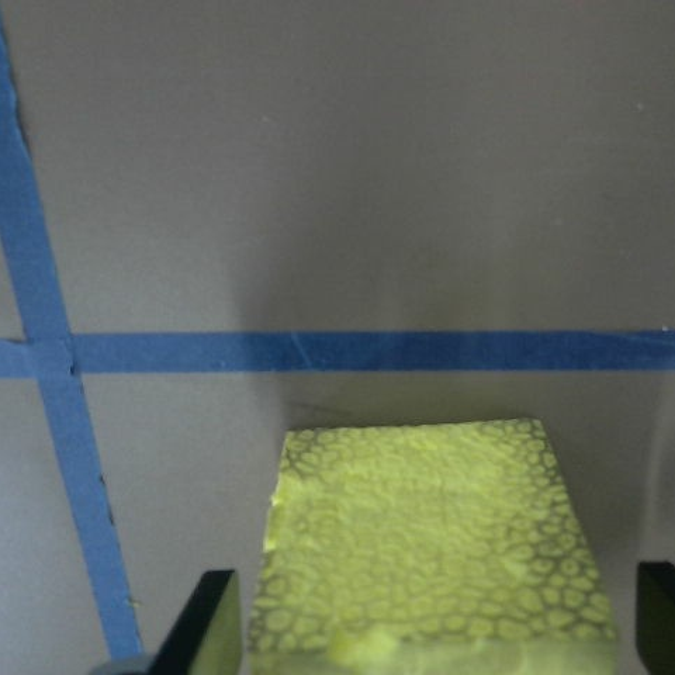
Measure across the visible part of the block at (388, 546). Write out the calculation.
True span ≈ 5.9 cm
Opposite edges: (263, 546), (588, 546)
Span in pixels = 588 - 263 = 325 px
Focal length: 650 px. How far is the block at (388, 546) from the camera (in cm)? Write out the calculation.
Distance = focal length · true span / span in pixels = 650 · 5.9 / 325 = 11.8 cm
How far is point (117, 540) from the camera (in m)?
0.170
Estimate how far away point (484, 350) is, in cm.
14.5
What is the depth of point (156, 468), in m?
0.160
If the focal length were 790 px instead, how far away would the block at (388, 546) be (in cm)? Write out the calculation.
Distance = focal length · true span / span in pixels = 790 · 5.9 / 325 = 14.3 cm
